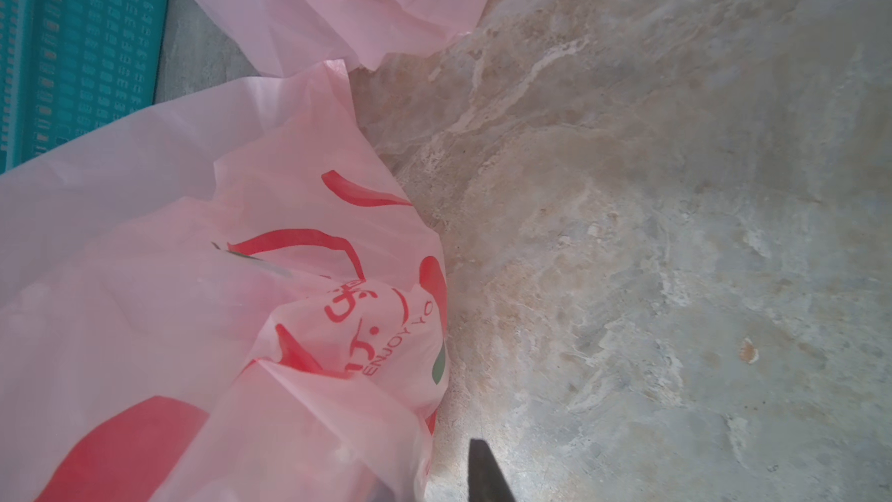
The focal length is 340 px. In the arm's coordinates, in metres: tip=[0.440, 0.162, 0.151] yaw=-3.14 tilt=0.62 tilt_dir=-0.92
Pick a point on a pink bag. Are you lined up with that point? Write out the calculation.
Pink bag: pixel (306, 4)
Going straight down, the gripper lands at: (522, 350)
Gap right in the image: about -0.097 m
Gap up in the image: about 0.177 m
Image right, in the arm's axes = (cos(yaw), sin(yaw)) = (cos(-3.14), sin(-3.14)) = (-1.000, -0.002)
Image up, in the arm's axes = (-sin(yaw), cos(yaw)) = (0.002, -1.000)
Move = gap right * image right + gap up * image up = -0.097 * (-1.000, -0.002) + 0.177 * (0.002, -1.000) = (0.097, -0.177) m
Target = tip + move = (0.440, 0.162) + (0.097, -0.177) = (0.537, -0.015) m
Length of the move = sqrt(0.097^2 + (-0.177)^2) = 0.202 m
Lined up (within 0.02 m)? 0.202 >= 0.02, so no
